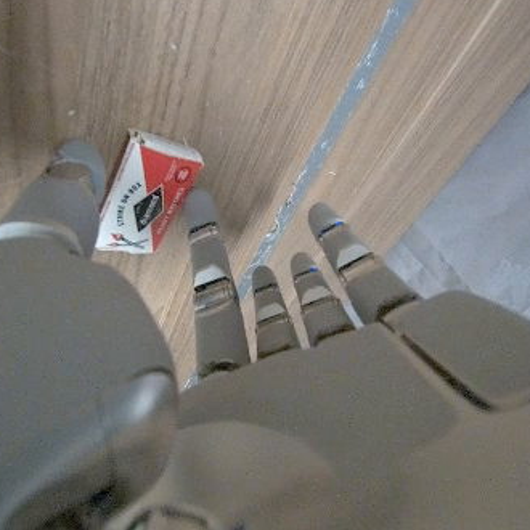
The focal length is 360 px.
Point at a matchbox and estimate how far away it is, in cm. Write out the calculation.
Position in the image: (148, 193)
Edges: (127, 252), (168, 141)
Size in the image = √((168 − 127)² + (252 − 141)²) = 118 px
Actual size ≈ 5.5 cm
Distance = focal length × actual size ÷ size in the image = 360 × 5.5 ÷ 118 = 16.8 cm
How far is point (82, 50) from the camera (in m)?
0.120
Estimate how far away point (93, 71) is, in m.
0.126
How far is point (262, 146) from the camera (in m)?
0.201
